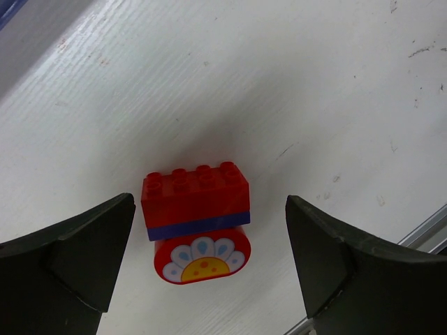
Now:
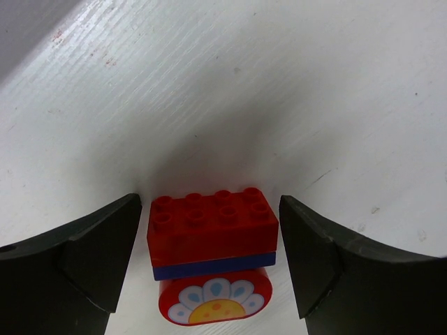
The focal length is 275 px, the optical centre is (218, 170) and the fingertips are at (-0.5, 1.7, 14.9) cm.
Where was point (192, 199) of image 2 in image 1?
[177, 172]
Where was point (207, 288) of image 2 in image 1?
[194, 247]
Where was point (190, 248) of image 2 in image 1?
[177, 210]
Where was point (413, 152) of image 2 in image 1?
[360, 126]
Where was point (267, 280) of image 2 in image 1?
[245, 238]
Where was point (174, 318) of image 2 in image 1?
[169, 277]
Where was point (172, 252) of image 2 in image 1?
[162, 214]
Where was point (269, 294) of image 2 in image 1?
[249, 252]
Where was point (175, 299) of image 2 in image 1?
[168, 258]
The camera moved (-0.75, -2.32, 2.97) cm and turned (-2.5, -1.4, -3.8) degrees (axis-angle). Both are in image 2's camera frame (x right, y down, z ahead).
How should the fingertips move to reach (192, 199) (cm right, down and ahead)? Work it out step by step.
Same point in image 1: (177, 172)
Lens distortion: small
Without the rotation = (177, 172) rotated by (2.5, 1.4, 3.8) degrees = (184, 158)
Parallax in y = 158 - 199 = -41 px
Pixels from centre = 158 - 170 = -12 px
Depth = (focal length × move down - pixels from centre × move ahead) / parallax = (275 × (-2.32) - (-12) × 2.97) / (-41) = (-638 - (-35.64)) / (-41) = -602.36 / (-41) = 14.7 cm
Right of the camera = (x - centre x) × depth / focal length = (192 - 218) × 14.7 / 275 = -1.4 cm
Down from the camera = (y - centre y) × depth / focal length = (199 - 170) × 14.7 / 275 = 1.6 cm
Offset = (right, down, depth) - fingertips = (-1.4, 1.6, 14.7) - (-0.5, 1.7, 14.9) = (-0.9, -0.1, -0.2) cm
Between the fingers? yes
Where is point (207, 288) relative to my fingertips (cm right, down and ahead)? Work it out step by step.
Same point in image 1: (194, 247)
Lens distortion: small
Without the rotation = (194, 247) rotated by (2.5, 1.4, 3.8) degrees = (196, 233)
Parallax in y = 233 - 288 = -55 px
Pixels from centre = 233 - 170 = 63 px
Depth = (focal length × move down - pixels from centre × move ahead) / parallax = (275 × (-2.32) - 63 × 2.97) / (-55) = (-638 - 187.11) / (-55) = -825.11 / (-55) = 15.0 cm
Right of the camera = (x - centre x) × depth / focal length = (207 - 218) × 15.0 / 275 = -0.6 cm
Down from the camera = (y - centre y) × depth / focal length = (288 - 170) × 15.0 / 275 = 6.4 cm
Offset = (right, down, depth) - fingertips = (-0.6, 6.4, 15.0) - (-0.5, 1.7, 14.9) = (-0.1, 4.7, 0.1) cm
Between the fingers? no
